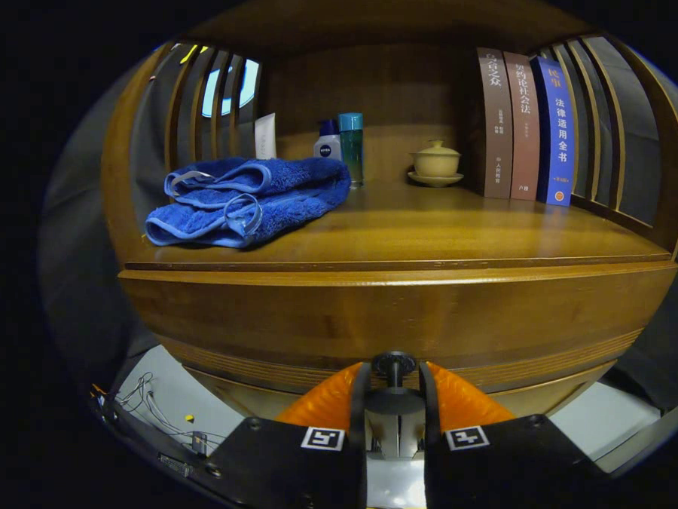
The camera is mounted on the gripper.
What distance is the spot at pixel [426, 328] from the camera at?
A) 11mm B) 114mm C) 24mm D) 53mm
B
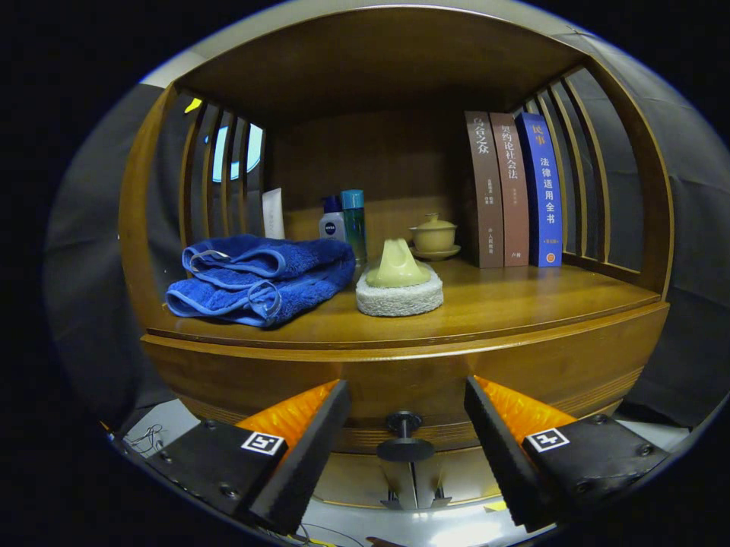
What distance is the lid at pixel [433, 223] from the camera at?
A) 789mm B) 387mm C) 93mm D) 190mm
B
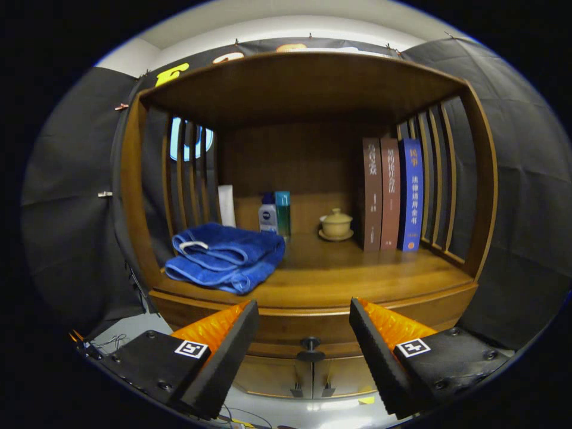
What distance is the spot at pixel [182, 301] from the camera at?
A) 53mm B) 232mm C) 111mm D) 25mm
B
